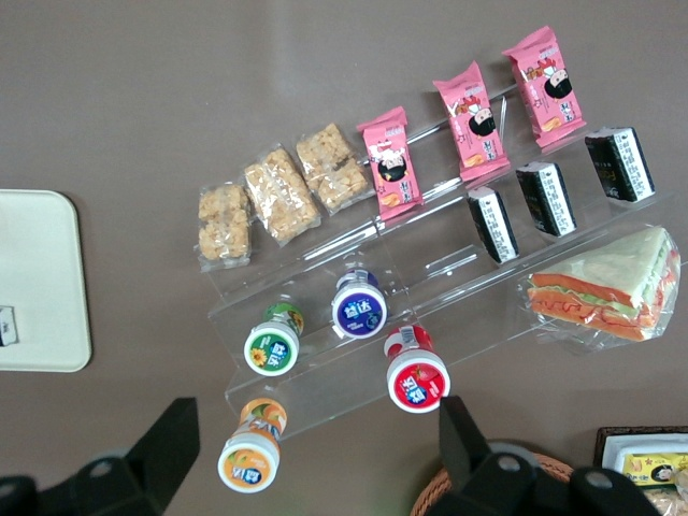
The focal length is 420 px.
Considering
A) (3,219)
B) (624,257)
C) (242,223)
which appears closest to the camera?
(624,257)

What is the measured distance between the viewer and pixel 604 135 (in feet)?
1.372

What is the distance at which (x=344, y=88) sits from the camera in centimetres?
53.1

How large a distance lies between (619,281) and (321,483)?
0.534 meters

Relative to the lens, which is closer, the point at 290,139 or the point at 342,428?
the point at 290,139

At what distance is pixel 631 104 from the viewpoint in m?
0.530

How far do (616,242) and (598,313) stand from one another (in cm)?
8.0

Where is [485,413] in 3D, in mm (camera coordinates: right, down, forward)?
(208, 235, 626)

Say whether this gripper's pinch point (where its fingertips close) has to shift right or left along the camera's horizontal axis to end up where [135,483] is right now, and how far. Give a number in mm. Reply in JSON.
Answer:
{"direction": "left", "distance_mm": 37}

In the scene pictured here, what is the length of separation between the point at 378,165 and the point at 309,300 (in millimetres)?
219

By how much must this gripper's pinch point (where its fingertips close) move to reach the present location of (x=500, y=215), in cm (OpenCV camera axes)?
(16.3, -9.7, 26.3)

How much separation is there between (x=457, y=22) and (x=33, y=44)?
1.765 ft

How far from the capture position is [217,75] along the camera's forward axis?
530 mm

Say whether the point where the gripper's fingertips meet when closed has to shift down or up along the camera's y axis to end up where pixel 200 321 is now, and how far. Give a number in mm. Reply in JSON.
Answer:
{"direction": "down", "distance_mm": 39}

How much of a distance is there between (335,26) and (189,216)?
1.029 feet

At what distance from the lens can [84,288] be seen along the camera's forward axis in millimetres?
589

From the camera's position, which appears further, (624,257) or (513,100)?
(513,100)

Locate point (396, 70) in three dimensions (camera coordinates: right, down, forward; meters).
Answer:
(0.060, -0.240, 0.525)

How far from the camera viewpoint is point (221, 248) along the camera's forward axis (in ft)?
1.703

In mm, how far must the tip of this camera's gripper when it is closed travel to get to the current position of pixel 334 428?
522

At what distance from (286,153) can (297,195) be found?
0.210 ft

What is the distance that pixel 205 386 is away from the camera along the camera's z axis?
0.622 m

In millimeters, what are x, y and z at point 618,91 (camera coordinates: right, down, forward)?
(347, -214, 527)

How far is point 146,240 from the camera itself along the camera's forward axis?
576mm

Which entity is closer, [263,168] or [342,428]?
[263,168]

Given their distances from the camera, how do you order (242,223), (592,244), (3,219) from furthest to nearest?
1. (3,219)
2. (242,223)
3. (592,244)

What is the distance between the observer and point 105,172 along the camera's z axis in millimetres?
557
